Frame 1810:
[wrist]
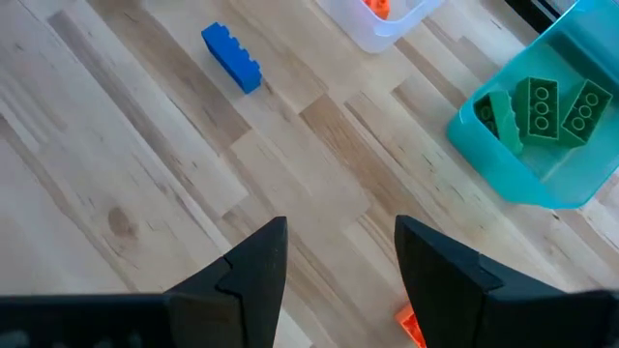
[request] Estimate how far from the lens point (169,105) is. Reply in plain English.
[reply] I'd say 0.314 meters.
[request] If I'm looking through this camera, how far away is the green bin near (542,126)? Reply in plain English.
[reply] Looks like 0.314 meters.
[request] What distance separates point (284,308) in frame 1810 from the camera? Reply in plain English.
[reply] 0.288 meters or so.
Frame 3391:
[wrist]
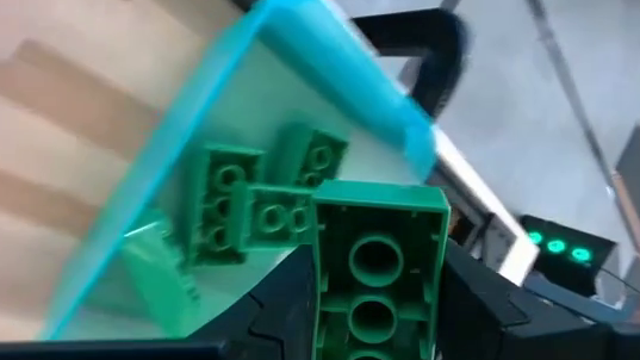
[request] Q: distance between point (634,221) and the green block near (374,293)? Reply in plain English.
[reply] I'd say 3.841 meters.
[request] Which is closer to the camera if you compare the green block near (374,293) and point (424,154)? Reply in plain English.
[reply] The green block near (374,293) is nearer the lens.
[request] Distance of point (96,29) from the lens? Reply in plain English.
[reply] 0.174 meters, roughly.
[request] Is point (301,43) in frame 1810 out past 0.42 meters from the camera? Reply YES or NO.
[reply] NO
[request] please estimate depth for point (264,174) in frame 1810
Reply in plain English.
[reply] Roughly 0.308 meters from the viewpoint.
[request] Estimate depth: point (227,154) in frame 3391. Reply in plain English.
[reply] 0.195 meters.
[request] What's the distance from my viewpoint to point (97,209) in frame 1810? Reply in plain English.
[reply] Close to 0.291 meters.
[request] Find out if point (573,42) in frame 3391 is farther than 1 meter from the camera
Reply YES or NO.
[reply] YES
